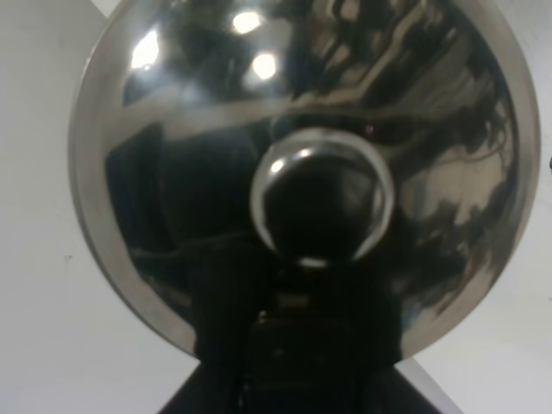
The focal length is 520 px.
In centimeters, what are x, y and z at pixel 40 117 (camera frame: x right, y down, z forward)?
(-14.4, -5.6, 31.7)

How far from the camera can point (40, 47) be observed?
313mm

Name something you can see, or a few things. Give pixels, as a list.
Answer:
- stainless steel teapot (302, 113)

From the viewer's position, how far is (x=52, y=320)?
33.9 cm

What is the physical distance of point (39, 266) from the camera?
0.328 m

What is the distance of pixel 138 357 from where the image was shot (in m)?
0.361

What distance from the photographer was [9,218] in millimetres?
318

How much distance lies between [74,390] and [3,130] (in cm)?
17.3

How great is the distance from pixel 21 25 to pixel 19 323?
181 millimetres

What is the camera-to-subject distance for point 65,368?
0.347 meters

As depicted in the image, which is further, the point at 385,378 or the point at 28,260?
the point at 28,260

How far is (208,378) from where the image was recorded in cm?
9.2

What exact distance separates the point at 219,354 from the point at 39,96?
0.889 feet

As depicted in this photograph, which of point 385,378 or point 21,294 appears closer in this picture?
point 385,378

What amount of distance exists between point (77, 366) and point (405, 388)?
31.2cm

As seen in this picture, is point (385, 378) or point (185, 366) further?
point (185, 366)

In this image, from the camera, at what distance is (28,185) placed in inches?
12.53

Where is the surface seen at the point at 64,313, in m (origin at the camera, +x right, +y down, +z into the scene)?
(-0.139, 0.066, 0.340)
